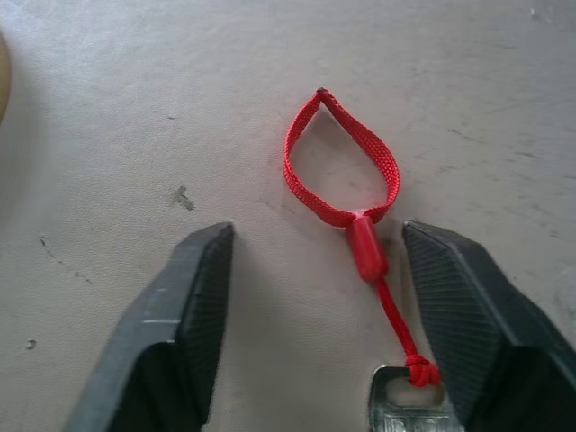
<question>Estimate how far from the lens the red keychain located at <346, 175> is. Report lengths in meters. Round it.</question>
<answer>0.11 meters</answer>
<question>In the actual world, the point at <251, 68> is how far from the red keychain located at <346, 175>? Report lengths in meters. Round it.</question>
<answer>0.05 meters</answer>
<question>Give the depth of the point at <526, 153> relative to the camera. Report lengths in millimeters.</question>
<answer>120 millimeters</answer>
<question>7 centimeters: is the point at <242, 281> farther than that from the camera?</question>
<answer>yes</answer>
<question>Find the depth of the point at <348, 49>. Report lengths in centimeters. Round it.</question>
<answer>13 centimeters</answer>
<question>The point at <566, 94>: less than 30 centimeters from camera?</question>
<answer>yes</answer>
